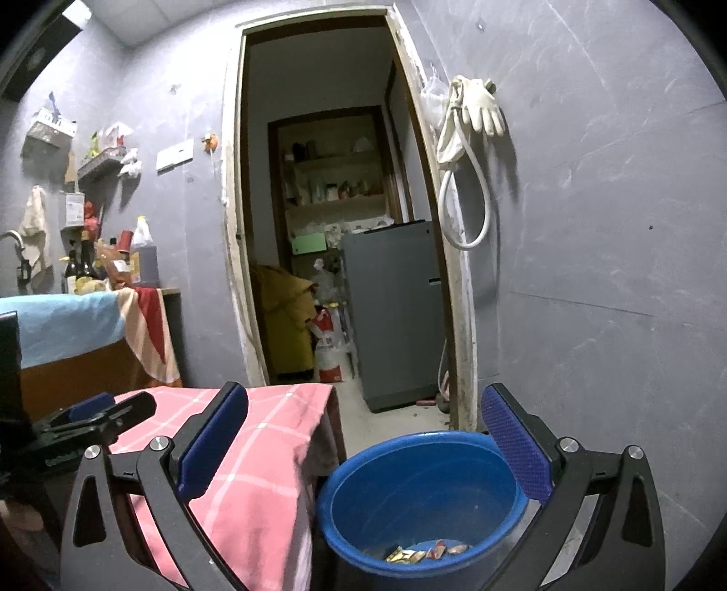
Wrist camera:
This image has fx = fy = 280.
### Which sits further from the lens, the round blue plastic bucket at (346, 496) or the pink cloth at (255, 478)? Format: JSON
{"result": "round blue plastic bucket"}

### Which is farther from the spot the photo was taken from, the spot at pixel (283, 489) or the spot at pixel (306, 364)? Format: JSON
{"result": "spot at pixel (306, 364)"}

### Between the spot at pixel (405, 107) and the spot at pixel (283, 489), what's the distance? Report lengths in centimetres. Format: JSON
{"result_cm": 193.9}

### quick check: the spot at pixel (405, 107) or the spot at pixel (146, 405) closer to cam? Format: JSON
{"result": "spot at pixel (146, 405)"}

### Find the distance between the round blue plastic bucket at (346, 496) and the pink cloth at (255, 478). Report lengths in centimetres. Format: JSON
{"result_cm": 16.8}

